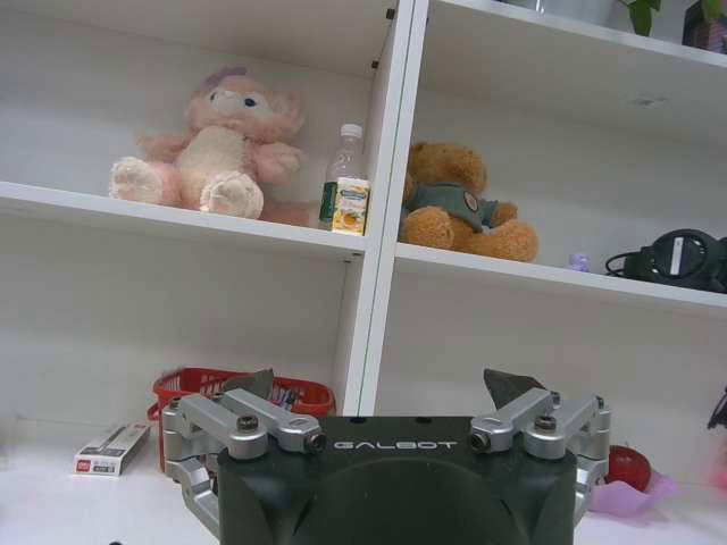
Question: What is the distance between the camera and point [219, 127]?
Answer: It's 25.7 inches away.

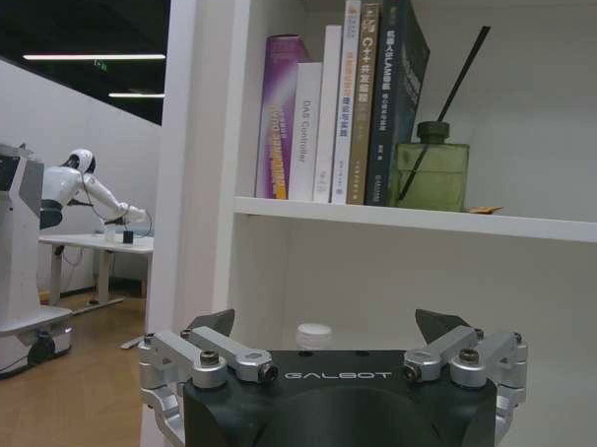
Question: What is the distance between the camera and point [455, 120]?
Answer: It's 23.1 inches away.

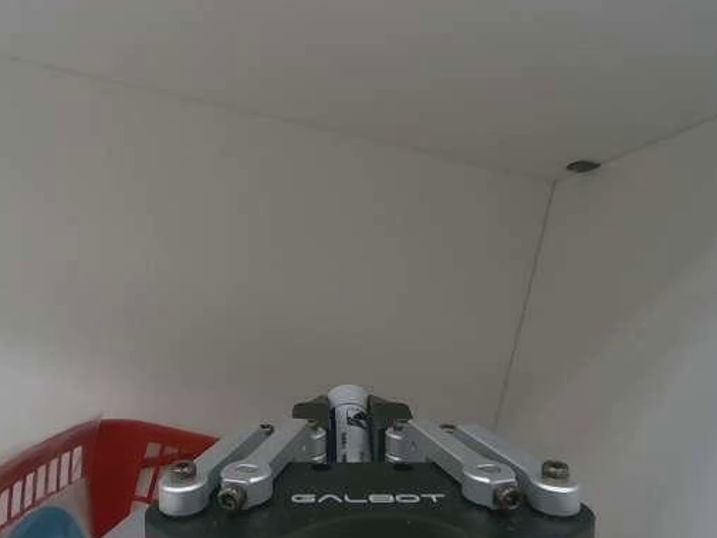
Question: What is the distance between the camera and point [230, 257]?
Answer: It's 14.5 inches away.

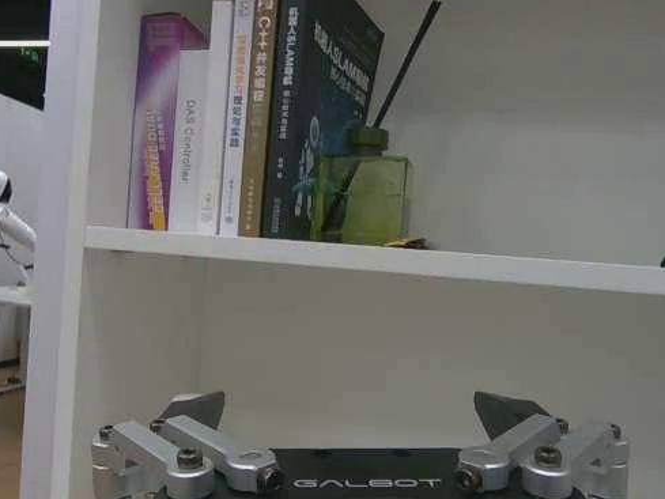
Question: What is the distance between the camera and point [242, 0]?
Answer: It's 18.5 inches away.

